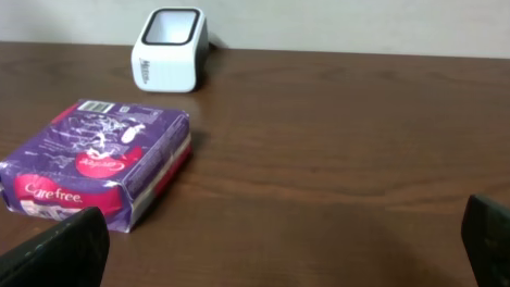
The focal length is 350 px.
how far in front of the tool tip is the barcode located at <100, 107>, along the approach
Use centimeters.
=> 24.5
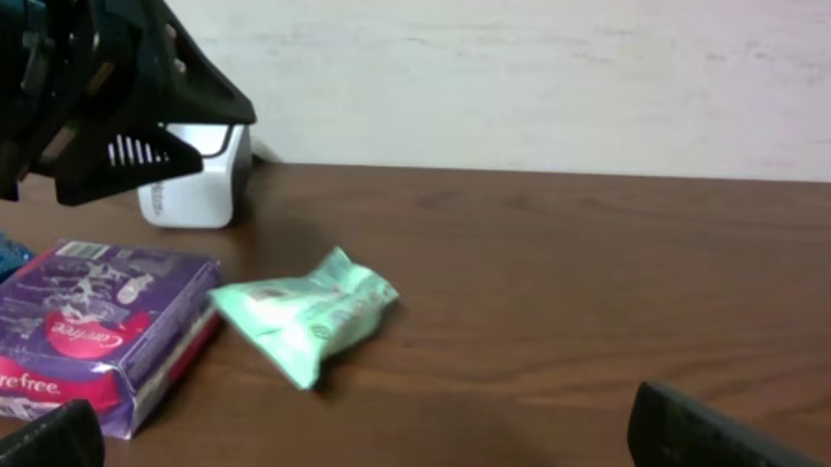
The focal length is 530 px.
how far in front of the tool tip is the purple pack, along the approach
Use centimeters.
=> 16.4
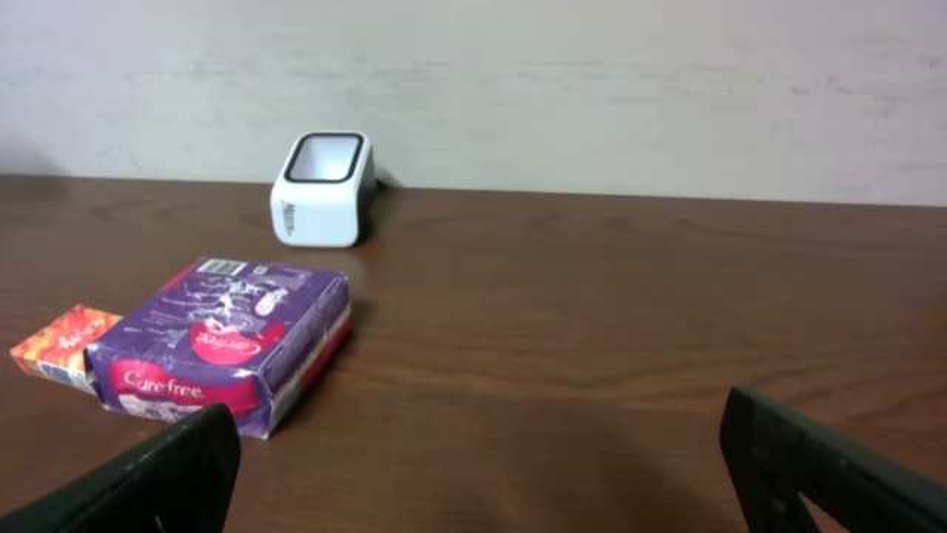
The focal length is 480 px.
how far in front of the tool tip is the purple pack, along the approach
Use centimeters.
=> 16.5
